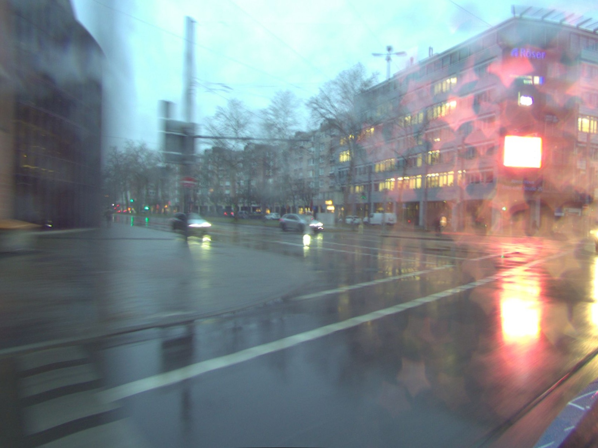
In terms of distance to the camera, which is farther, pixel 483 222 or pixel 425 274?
pixel 483 222

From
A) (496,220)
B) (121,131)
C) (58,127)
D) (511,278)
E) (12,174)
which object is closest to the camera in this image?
(121,131)

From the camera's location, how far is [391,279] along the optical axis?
948 cm

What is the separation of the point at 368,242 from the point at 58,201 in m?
16.7

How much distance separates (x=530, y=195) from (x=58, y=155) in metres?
48.9

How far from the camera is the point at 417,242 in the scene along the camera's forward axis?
2045cm

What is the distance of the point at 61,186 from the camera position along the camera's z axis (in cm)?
1925

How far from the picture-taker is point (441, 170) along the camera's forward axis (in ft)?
176

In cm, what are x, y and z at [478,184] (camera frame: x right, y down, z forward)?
(2268, -489, 4820)

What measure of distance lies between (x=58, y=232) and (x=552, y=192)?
52.5 metres

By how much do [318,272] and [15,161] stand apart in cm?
1507

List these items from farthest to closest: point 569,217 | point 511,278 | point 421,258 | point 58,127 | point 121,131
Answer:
point 569,217 → point 58,127 → point 421,258 → point 511,278 → point 121,131

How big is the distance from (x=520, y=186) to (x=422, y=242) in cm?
2978

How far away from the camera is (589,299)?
7.46 m

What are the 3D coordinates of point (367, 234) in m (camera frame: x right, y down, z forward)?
(4.87, 0.73, 26.95)

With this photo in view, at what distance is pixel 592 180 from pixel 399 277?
152ft

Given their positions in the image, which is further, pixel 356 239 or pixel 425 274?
pixel 356 239

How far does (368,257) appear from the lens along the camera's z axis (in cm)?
1376

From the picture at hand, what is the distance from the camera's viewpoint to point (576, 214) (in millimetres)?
49931

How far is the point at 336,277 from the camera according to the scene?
962 cm

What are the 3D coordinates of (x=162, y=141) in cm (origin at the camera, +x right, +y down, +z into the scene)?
(-735, -425, 1954)

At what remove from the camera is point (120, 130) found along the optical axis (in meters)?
5.50
